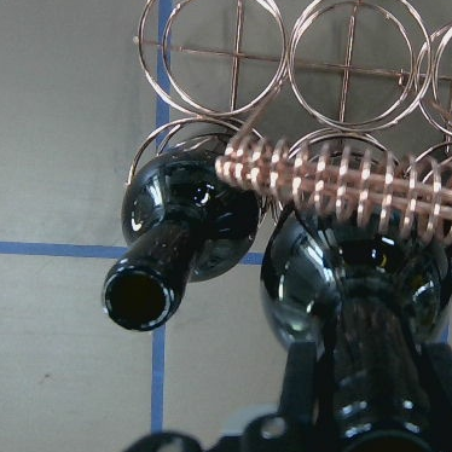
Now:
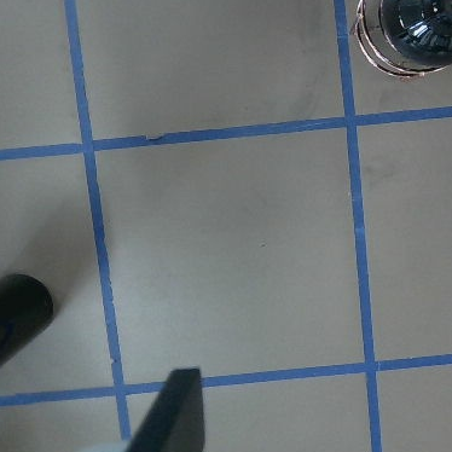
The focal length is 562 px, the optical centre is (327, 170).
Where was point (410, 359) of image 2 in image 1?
out of view
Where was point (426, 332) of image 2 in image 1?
out of view
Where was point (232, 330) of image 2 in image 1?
out of view
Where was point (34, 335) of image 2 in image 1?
out of view
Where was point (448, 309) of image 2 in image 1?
out of view
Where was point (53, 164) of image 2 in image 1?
out of view
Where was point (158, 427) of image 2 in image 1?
on the gripper
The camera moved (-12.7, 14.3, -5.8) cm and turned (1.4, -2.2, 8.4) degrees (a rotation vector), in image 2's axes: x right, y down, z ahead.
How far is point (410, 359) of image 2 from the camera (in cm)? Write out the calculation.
In image 1: out of view, so can't triangulate
Depth: about 54.6 cm
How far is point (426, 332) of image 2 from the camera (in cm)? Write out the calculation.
In image 1: out of view, so can't triangulate
Depth: about 54.3 cm
